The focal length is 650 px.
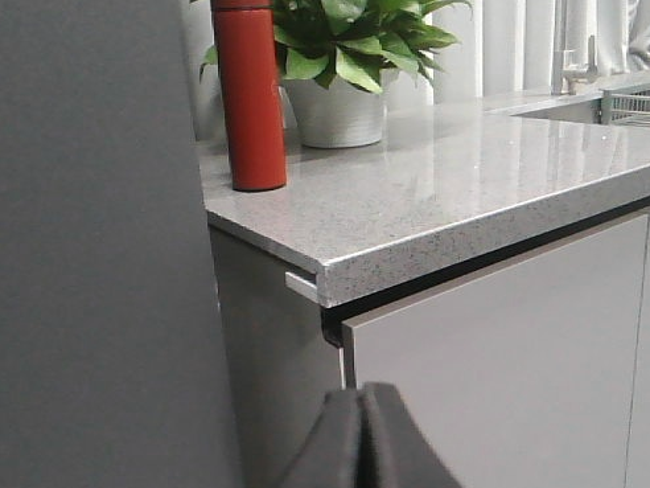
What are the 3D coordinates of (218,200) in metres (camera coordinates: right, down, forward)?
(-0.128, -0.053, 0.793)

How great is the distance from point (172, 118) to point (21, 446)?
0.884 feet

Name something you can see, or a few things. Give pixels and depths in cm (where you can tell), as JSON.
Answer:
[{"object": "grey counter", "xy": [464, 185]}, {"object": "dark grey panel", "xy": [56, 279], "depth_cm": 48.1}, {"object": "potted plant", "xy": [333, 27], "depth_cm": 92.4}, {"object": "red bottle", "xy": [249, 86], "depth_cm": 78.1}]

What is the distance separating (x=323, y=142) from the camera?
1.098m

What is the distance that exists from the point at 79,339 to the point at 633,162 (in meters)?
0.732

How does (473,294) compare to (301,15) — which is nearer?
(473,294)

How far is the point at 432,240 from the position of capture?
0.641m

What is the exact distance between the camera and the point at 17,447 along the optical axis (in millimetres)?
494

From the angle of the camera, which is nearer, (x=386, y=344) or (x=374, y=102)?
(x=386, y=344)

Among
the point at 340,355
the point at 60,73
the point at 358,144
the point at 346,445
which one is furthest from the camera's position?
the point at 358,144

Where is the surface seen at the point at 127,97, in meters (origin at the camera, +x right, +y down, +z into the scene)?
(-0.142, -0.106, 0.480)

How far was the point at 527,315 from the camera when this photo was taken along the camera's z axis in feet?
2.497

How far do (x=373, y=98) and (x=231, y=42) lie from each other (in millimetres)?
357

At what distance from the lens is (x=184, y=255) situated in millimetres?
542

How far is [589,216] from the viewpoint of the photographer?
0.799 meters

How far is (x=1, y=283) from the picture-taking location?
45.7 centimetres

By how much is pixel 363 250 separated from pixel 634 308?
517mm

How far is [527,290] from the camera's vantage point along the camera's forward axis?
2.457 feet
